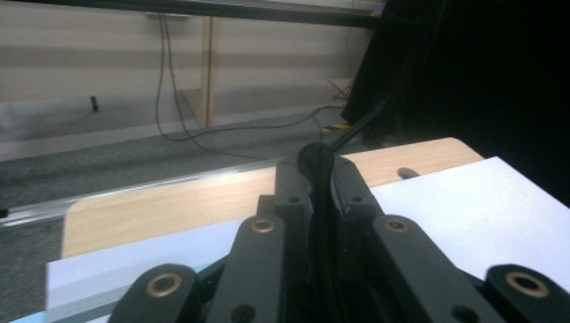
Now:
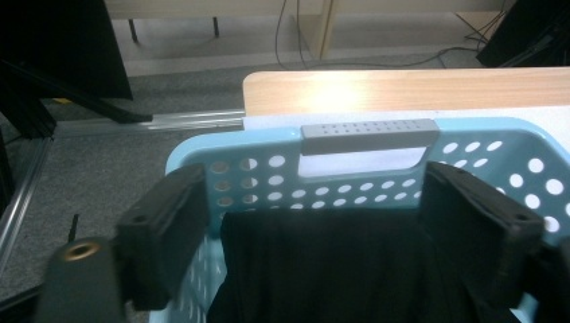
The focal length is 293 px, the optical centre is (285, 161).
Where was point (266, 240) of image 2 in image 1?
out of view
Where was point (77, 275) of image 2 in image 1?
on the gripper
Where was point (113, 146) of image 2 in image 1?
out of view
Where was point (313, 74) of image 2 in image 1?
[142, 193]
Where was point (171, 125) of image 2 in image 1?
[34, 218]
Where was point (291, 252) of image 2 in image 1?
out of view
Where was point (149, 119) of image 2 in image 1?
[4, 214]
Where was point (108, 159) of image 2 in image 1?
out of view
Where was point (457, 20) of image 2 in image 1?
[327, 84]
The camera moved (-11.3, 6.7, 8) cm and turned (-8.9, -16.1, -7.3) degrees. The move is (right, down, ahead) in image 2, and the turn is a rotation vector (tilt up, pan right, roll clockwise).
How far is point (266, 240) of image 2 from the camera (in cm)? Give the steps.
Match in image 1: out of view, so can't triangulate
Estimated depth: about 15.5 cm
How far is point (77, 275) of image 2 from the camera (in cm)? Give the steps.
Match in image 1: it moves with the camera, so can't triangulate
Estimated depth: about 5.4 cm
